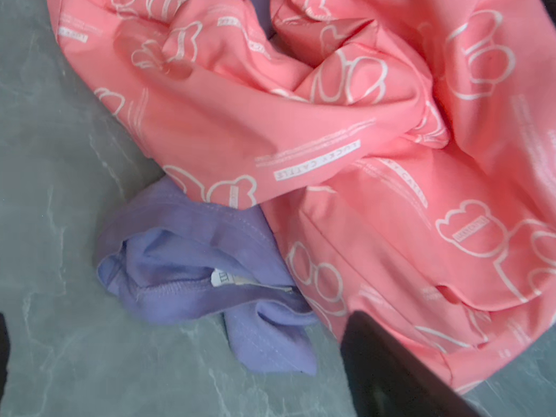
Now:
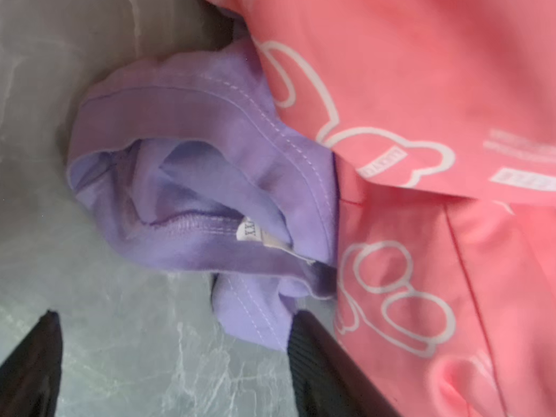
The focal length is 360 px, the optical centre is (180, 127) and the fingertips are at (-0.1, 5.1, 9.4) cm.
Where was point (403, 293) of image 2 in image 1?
[315, 272]
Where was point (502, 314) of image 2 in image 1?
[354, 253]
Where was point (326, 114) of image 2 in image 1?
[198, 186]
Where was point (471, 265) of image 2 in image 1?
[325, 231]
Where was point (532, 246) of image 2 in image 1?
[361, 204]
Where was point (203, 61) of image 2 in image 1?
[150, 189]
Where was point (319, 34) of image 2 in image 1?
[176, 153]
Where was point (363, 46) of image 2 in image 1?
[193, 149]
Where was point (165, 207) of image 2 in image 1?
[158, 278]
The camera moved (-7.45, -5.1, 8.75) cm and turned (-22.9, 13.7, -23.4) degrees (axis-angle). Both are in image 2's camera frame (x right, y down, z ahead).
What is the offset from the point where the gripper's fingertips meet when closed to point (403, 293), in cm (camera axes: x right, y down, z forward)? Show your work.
Match in image 1: (315, 272)
Lens distortion: small
Corrected for the turn = (315, 272) rotated by (22.9, -13.7, 23.4) degrees = (185, 141)
Parallax in x = 185 - 403 = -218 px
Pixels from centre = 185 - 180 = 5 px
Depth = (focal length * move right - pixels from centre * move ahead) / parallax = (360 * (-7.45) - 5 * 8.75) / (-218) = (-2682 - 43.75) / (-218) = -2725.75 / (-218) = 12.5 cm
Right of the camera ≈ 7.8 cm
Down from the camera ≈ 5.4 cm
Offset = (right, down, depth) - fingertips = (7.8, 5.4, 12.5) - (-0.1, 5.1, 9.4) = (7.9, 0.3, 3.1) cm
Between the fingers? no
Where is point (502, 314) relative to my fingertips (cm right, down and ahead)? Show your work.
Match in image 1: (354, 253)
Lens distortion: small
Corrected for the turn = (354, 253) rotated by (22.9, -13.7, 23.4) degrees = (222, 138)
Parallax in x = 222 - 502 = -280 px
Pixels from centre = 222 - 180 = 42 px
Depth = (focal length * move right - pixels from centre * move ahead) / parallax = (360 * (-7.45) - 42 * 8.75) / (-280) = (-2682 - 367.5) / (-280) = -3049.5 / (-280) = 10.9 cm
Right of the camera ≈ 9.8 cm
Down from the camera ≈ 5.3 cm
Offset = (right, down, depth) - fingertips = (9.8, 5.3, 10.9) - (-0.1, 5.1, 9.4) = (9.9, 0.2, 1.5) cm
Between the fingers? no
